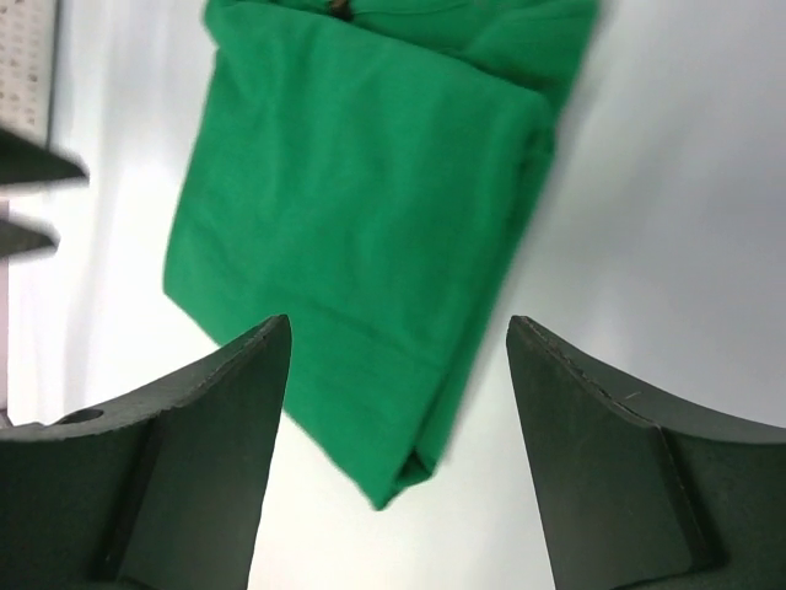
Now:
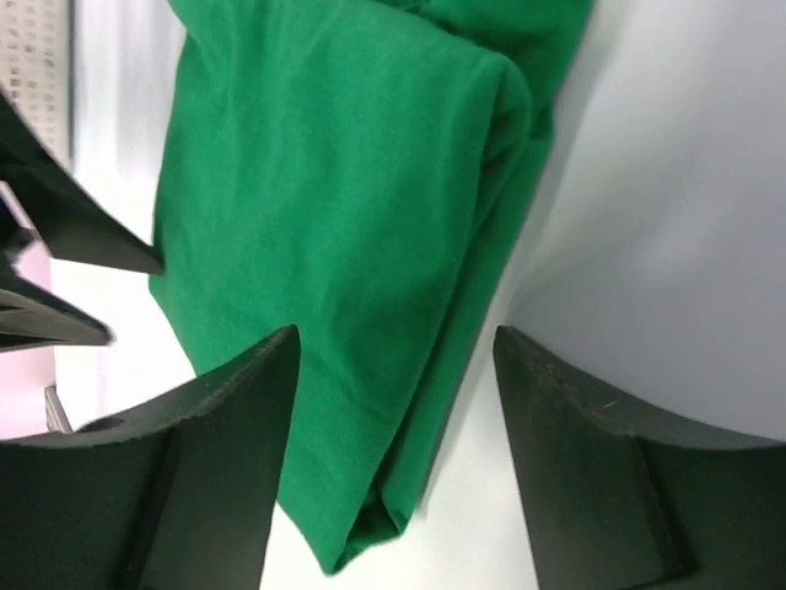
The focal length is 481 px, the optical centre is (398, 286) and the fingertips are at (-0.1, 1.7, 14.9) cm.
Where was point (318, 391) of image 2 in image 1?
[371, 354]
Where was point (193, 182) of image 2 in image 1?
[224, 189]
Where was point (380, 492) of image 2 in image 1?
[419, 437]
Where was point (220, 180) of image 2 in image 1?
[257, 185]
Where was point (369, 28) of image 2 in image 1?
[418, 67]
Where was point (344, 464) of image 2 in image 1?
[401, 407]
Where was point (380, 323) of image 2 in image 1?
[430, 293]
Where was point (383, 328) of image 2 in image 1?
[433, 297]
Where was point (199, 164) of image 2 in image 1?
[231, 173]
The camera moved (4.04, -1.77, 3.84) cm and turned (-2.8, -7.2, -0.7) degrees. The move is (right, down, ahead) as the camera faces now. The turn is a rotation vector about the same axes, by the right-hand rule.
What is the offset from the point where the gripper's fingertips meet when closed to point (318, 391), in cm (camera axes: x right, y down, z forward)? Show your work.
Match in image 1: (371, 354)
Lens distortion: small
Corrected for the turn = (371, 354) rotated by (2.8, 7.2, 0.7) degrees = (431, 330)
Disparity in x = 431 - 318 = 113 px
Pixels from centre = 431 - 398 = 33 px
Depth = (focal length * move right - pixels from centre * move ahead) / disparity = (481 * 4.04 - 33 * 3.84) / 113 = (1943.24 - 126.72) / 113 = 1816.52 / 113 = 16.1 cm
Right of the camera = (x - centre x) * depth / focal length = (318 - 398) * 16.1 / 481 = -2.7 cm
Down from the camera = (y - centre y) * depth / focal length = (391 - 286) * 16.1 / 481 = 3.5 cm
Offset = (right, down, depth) - fingertips = (-2.7, 3.5, 16.1) - (-0.1, 1.7, 14.9) = (-2.6, 1.8, 1.2) cm
Between the fingers? no
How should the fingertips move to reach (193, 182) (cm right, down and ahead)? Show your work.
Match in image 1: (224, 189)
Lens distortion: small
Corrected for the turn = (224, 189) rotated by (2.8, 7.2, 0.7) degrees = (290, 167)
Disparity in x = 290 - 193 = 97 px
Pixels from centre = 290 - 398 = -108 px
Depth = (focal length * move right - pixels from centre * move ahead) / disparity = (481 * 4.04 - (-108) * 3.84) / 97 = (1943.24 - (-414.72)) / 97 = 2357.96 / 97 = 24.3 cm
Right of the camera = (x - centre x) * depth / focal length = (193 - 398) * 24.3 / 481 = -10.4 cm
Down from the camera = (y - centre y) * depth / focal length = (182 - 286) * 24.3 / 481 = -5.3 cm
Offset = (right, down, depth) - fingertips = (-10.4, -5.3, 24.3) - (-0.1, 1.7, 14.9) = (-10.3, -7.0, 9.4) cm
Between the fingers? no
